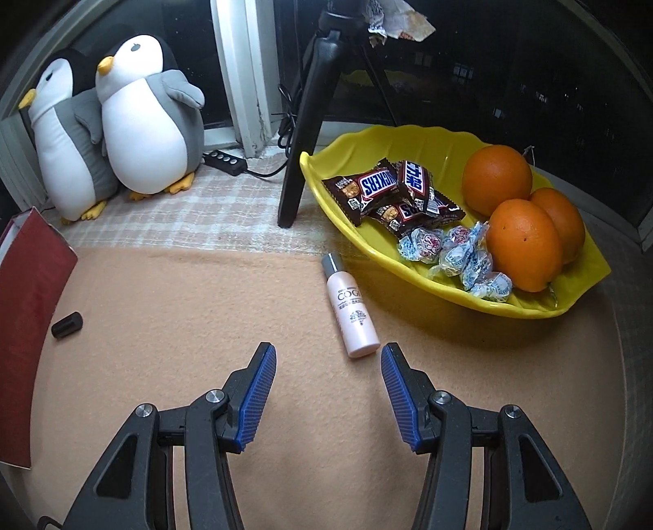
Q1. How far away does pixel <360, 111> sit from the point where this was shot?
A1. approx. 265 millimeters

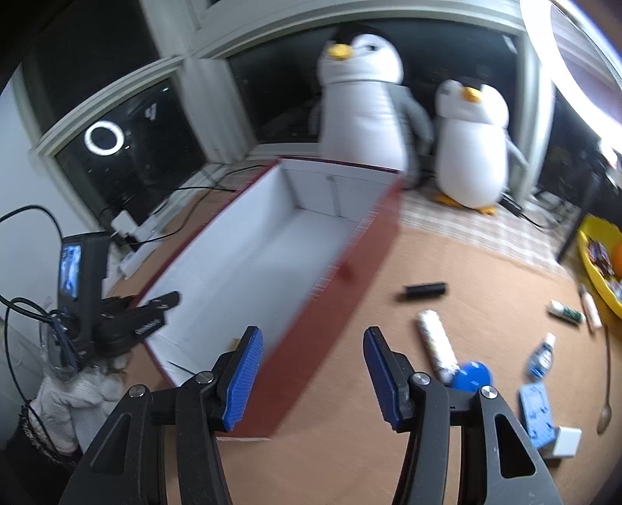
Q2. How far away does pixel <511, 204> sit from the point where this was shot?
A2. approx. 301 millimeters

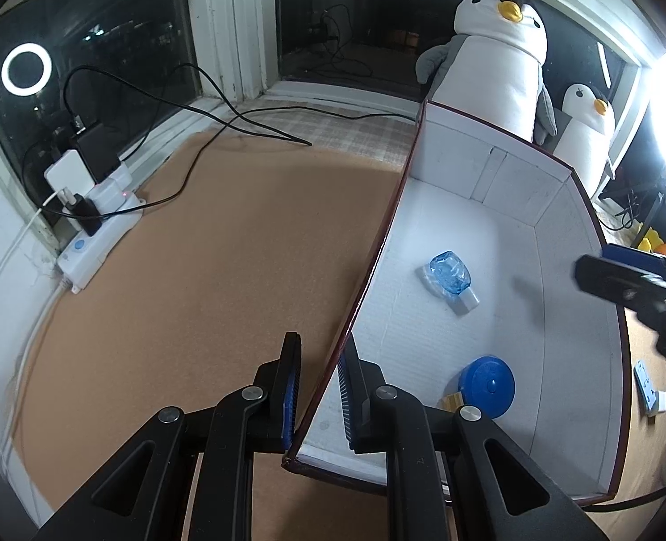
Q3. How far away does pixel <410, 208> sit from the point where this was shot?
A3. approx. 281 millimeters

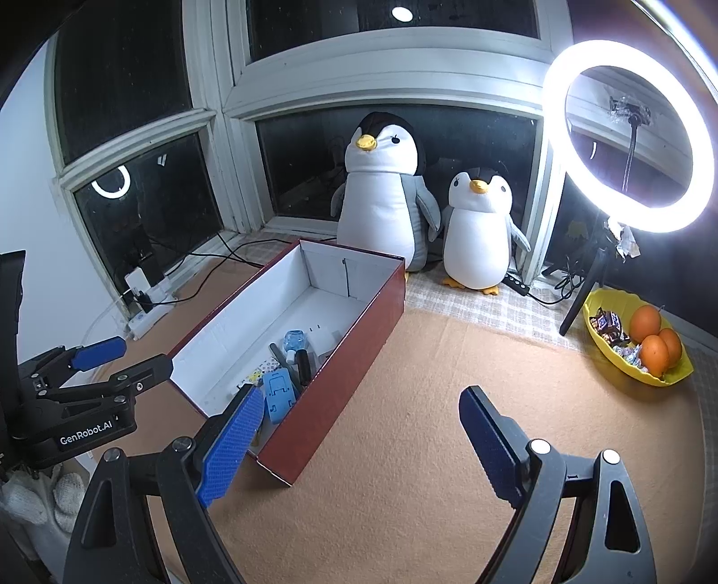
Q4. How far away does pixel <532, 247> sit from the point where this was shot?
A4. approx. 433 millimeters

